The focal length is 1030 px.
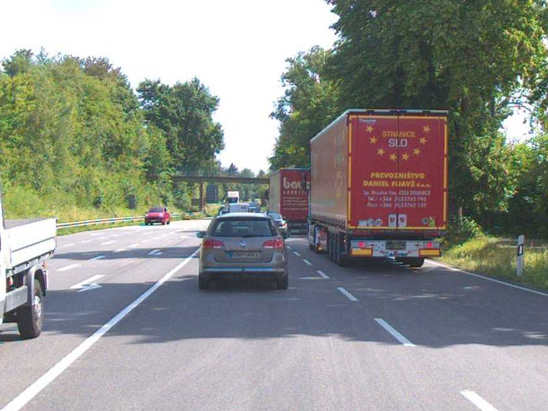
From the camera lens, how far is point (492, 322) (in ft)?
47.4

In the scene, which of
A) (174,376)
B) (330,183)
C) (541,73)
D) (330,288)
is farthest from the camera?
(541,73)

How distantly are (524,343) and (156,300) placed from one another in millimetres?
7533

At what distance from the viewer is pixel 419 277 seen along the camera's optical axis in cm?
2439

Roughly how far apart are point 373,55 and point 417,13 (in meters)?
3.02

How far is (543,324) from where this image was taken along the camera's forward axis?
14.2 meters

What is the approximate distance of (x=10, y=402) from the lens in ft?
27.2

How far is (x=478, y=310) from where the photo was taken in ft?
52.8

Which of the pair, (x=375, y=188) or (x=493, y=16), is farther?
(x=493, y=16)

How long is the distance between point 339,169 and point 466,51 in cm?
1758

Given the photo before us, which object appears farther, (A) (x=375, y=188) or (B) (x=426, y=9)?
(B) (x=426, y=9)

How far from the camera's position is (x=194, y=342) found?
474 inches

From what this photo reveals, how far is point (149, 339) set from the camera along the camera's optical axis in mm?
12363

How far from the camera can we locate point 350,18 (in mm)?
44343

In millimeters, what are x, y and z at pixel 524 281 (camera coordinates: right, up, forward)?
(5606, -1627, 23153)

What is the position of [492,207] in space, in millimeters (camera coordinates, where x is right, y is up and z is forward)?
(9109, -83, 42971)

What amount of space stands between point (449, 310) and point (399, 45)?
26859mm

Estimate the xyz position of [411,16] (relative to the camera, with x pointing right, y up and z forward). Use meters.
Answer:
(5.44, 7.11, 40.85)

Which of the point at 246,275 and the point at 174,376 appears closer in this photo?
the point at 174,376

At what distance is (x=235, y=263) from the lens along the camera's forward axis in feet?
62.4

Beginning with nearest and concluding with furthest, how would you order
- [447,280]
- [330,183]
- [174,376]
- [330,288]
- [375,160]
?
[174,376], [330,288], [447,280], [375,160], [330,183]

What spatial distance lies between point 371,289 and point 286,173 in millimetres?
43493

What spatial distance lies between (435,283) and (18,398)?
580 inches
